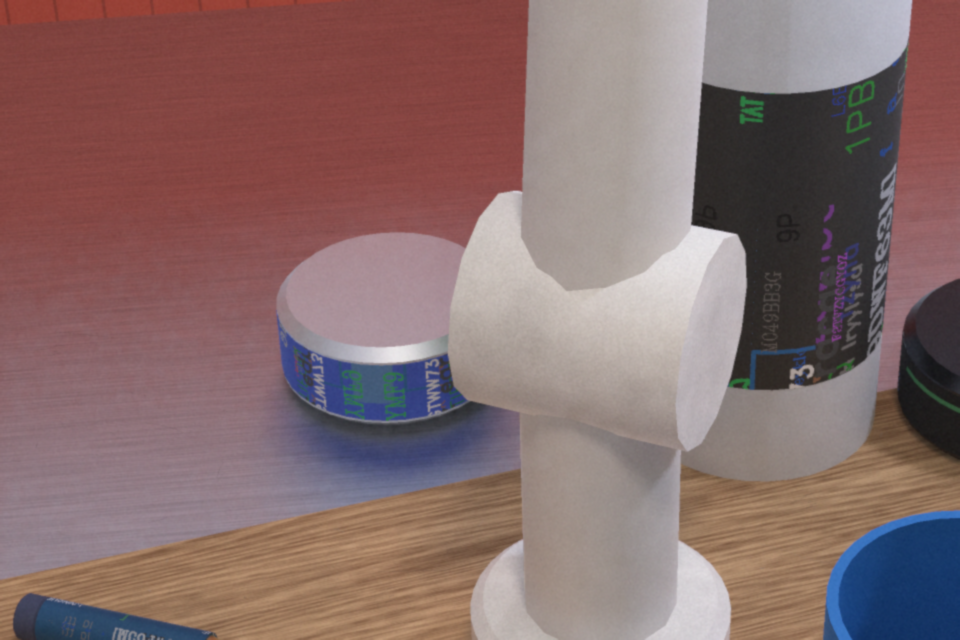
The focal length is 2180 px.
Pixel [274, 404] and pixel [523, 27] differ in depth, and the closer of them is pixel [274, 404].
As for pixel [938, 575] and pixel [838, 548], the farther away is pixel [838, 548].
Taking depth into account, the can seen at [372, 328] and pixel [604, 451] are 0.20 m apart.
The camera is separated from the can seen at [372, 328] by 0.79 m.
